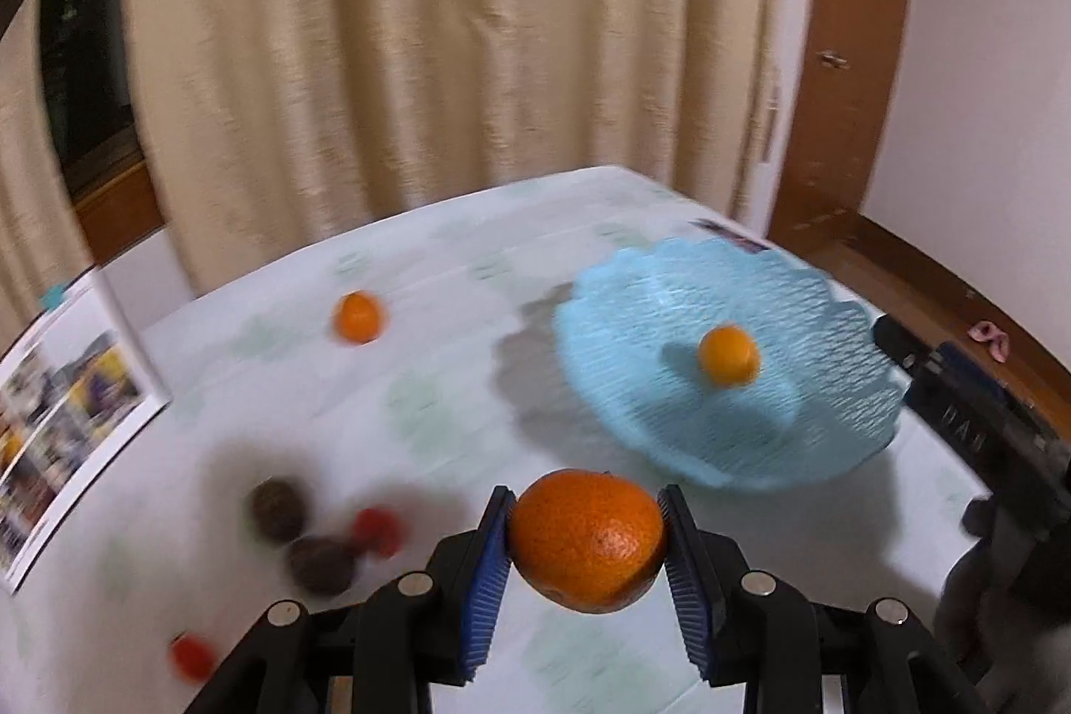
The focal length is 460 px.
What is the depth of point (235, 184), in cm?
44.5
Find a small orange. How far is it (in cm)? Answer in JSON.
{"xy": [729, 355], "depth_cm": 27.6}
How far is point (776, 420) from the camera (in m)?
0.27
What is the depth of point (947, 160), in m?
1.48
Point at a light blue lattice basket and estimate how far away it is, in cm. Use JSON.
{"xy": [774, 433], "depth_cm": 26.6}
